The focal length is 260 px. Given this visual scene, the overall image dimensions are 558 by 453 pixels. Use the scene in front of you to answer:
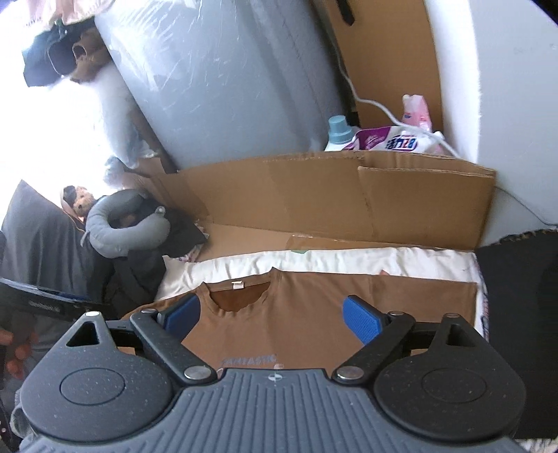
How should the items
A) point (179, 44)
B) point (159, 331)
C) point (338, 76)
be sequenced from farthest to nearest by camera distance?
point (338, 76) > point (179, 44) > point (159, 331)

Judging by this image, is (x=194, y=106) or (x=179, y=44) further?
(x=194, y=106)

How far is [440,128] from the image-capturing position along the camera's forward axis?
0.551 m

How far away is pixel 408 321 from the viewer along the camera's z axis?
0.080 metres

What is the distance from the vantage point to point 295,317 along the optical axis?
0.481m

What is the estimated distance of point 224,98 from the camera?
1.603 ft

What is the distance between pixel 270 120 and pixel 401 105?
36.5 cm

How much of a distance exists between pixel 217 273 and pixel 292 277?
0.662 feet

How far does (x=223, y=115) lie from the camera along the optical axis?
0.526 meters

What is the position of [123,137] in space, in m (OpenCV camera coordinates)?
(-0.443, -0.286, 0.613)

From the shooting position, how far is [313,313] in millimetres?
473

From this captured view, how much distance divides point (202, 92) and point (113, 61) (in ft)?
1.155

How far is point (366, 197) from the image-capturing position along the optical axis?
0.452m

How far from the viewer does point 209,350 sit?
19.42 inches

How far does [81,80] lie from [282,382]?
87.1 cm

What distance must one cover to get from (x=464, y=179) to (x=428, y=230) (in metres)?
0.152

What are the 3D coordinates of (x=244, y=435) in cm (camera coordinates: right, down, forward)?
(-0.6, 3.7, 3.8)

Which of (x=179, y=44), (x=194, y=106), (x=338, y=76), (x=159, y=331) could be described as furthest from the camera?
(x=338, y=76)

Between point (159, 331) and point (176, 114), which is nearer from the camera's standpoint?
point (159, 331)

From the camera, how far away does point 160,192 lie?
791mm

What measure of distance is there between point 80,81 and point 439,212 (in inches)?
38.09

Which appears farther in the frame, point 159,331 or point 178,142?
point 178,142

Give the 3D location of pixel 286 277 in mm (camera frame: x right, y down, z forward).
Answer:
(20, 90, 551)
